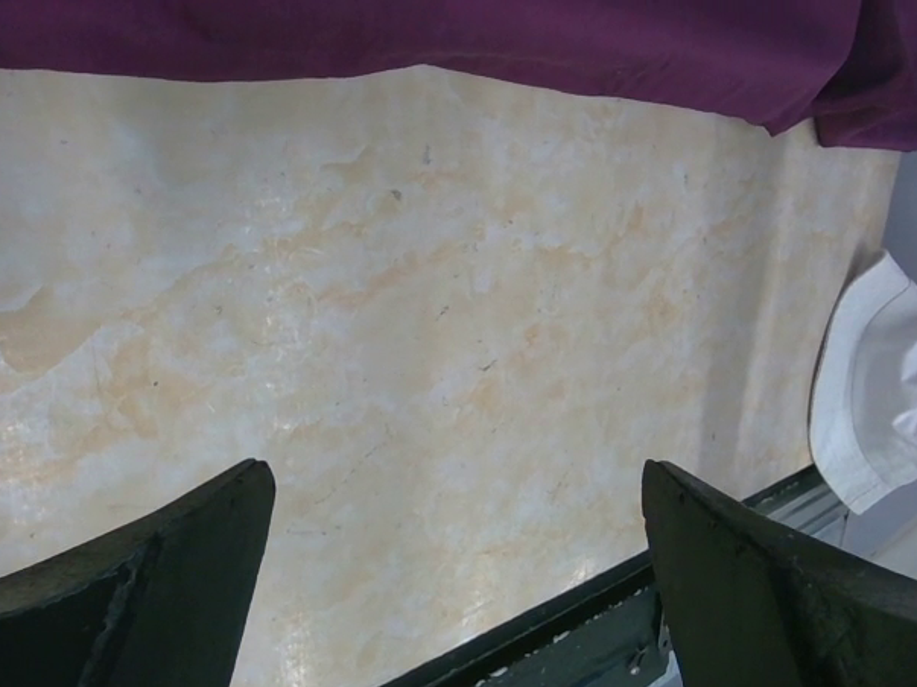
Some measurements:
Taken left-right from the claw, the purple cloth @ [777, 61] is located 18.3 centimeters to the right.
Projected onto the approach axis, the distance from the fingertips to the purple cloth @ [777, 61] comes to 28.5 centimeters.
